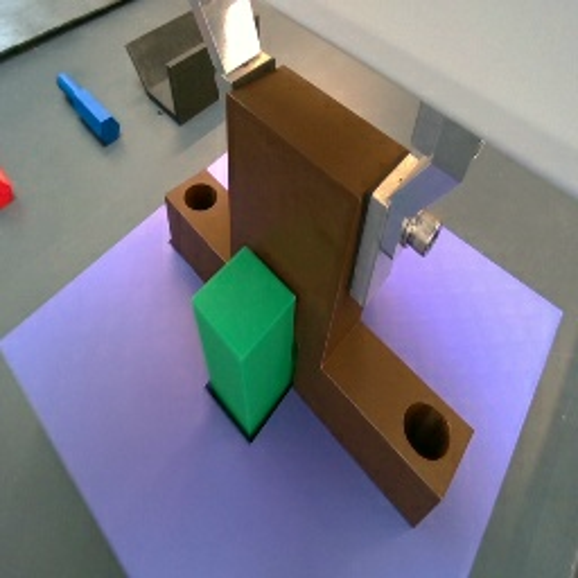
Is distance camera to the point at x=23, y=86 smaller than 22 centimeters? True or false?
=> false
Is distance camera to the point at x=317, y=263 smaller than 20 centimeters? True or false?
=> true
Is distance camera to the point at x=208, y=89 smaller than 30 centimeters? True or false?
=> false
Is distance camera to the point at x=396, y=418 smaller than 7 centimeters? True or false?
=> false
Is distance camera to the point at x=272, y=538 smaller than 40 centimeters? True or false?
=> true
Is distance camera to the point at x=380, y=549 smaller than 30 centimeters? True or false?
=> true
